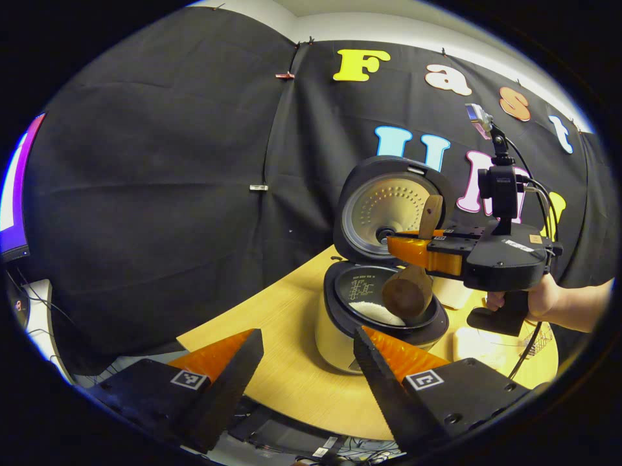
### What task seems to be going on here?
Someone is using a hand-held gripper to scoop rice with a wooden spoon.

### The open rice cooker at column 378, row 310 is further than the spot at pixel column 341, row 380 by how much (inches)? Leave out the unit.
5.7

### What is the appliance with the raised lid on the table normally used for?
Cooking rice

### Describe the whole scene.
A fisheye view shows a light wooden table in front of black cloth hung with large colourful letters. On the table is an appliance with its lid up, and a person's hand comes in from the right holding a black and orange gripper device. Two more orange and black gripper jaws stick into view at the bottom.

